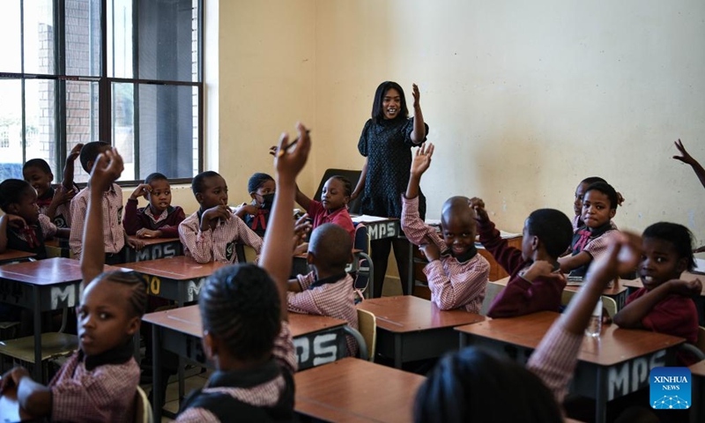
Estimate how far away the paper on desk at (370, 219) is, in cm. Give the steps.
Edges: (351, 218), (389, 218)
Physical size: about 28.2 cm
Size in pixels = 389 - 351 = 38 px
Focal length: about 770 px
Distance from the camera = focal length * physical size / size in pixels = 770 * 28.2 / 38 = 571.4 cm
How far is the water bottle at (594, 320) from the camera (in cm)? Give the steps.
Edges: (601, 298), (586, 335)
Physical size: about 14.1 cm
Size in pixels = sqrt((601 - 586)^2 + (335 - 298)^2) = 40 px
Distance from the camera = focal length * physical size / size in pixels = 770 * 14.1 / 40 = 271.4 cm
